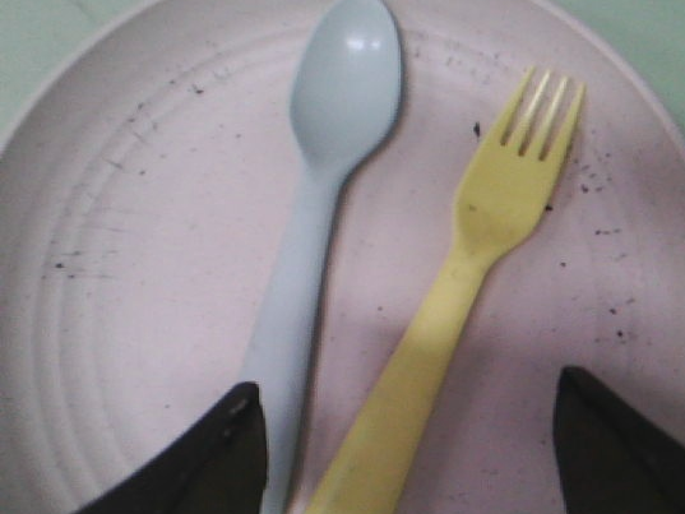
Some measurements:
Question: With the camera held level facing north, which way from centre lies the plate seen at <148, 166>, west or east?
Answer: West

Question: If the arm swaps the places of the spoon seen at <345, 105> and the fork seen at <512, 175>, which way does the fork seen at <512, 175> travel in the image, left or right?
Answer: Left

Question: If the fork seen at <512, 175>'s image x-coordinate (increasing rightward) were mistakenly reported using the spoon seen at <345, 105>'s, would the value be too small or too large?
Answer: Too small

